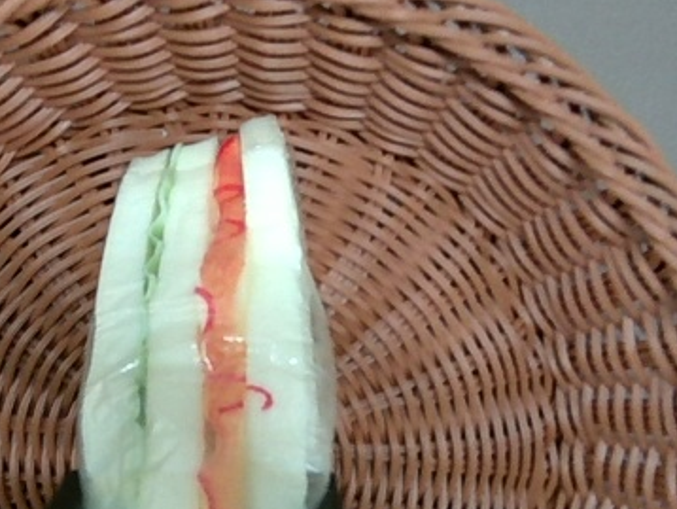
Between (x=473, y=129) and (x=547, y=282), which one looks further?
(x=547, y=282)

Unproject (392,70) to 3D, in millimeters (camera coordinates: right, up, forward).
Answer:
(14, 50, 204)

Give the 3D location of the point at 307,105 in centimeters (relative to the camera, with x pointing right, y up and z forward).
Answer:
(-1.0, 4.5, 22.3)

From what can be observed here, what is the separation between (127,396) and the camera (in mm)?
149

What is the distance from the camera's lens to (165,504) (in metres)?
0.139

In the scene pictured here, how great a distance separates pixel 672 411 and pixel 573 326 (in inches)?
1.42

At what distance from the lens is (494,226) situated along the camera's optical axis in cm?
23.6

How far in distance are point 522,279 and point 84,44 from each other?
0.488 ft

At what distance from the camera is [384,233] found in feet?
0.760

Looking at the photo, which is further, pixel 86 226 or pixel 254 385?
pixel 86 226

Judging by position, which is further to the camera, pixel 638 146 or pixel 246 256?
pixel 638 146

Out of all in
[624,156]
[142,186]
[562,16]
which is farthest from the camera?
[562,16]

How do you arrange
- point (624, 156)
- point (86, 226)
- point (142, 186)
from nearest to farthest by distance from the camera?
point (142, 186) < point (624, 156) < point (86, 226)

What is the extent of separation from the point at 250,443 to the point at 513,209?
11.8 cm

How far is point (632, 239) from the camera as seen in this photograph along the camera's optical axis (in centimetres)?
20.4

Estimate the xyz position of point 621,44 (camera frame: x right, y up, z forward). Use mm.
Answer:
(93, 70, 256)

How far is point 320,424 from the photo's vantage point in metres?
0.150

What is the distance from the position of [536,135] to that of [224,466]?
121mm

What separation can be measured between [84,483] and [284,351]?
0.162ft

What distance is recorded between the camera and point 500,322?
0.237m

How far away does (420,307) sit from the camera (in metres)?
0.232

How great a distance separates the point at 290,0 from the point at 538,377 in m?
0.140

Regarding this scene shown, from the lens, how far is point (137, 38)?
0.195m
